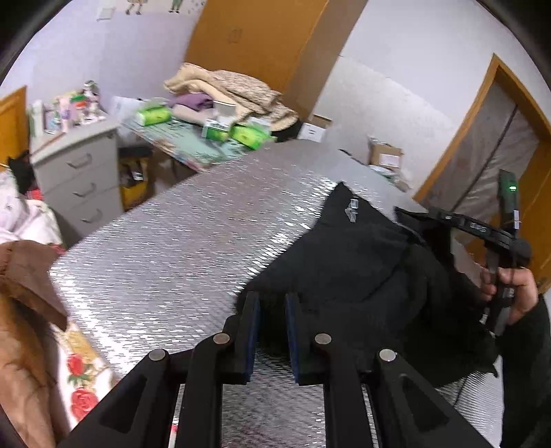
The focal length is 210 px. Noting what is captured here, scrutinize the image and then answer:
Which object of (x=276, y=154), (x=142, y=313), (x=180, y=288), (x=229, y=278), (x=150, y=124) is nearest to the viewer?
(x=142, y=313)

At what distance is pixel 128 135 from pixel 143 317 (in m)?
1.147

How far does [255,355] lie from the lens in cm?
14.4

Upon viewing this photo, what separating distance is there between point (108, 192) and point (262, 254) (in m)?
0.929

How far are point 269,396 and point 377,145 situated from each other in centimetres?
142.0

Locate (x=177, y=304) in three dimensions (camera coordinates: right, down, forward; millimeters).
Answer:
(-77, 49, 152)

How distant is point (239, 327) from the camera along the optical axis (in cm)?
8.6

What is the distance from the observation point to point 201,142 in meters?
0.621

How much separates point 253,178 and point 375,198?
285 millimetres

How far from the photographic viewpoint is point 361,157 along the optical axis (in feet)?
4.353

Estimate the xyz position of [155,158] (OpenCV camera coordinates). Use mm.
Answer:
(-731, -519, 1099)

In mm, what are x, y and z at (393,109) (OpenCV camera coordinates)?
(797, -881, 1036)

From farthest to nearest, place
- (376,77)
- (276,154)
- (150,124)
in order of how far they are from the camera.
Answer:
(376,77), (150,124), (276,154)

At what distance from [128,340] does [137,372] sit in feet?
0.292

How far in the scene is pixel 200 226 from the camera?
0.708 ft

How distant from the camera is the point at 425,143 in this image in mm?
1031

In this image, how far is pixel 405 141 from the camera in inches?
43.53

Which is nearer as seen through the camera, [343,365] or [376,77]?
[343,365]

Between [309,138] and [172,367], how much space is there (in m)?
1.480

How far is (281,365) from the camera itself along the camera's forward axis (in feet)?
0.476

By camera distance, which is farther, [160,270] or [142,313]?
[160,270]

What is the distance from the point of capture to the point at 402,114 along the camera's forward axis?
1.022 m

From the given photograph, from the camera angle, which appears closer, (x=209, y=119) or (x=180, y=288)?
(x=180, y=288)
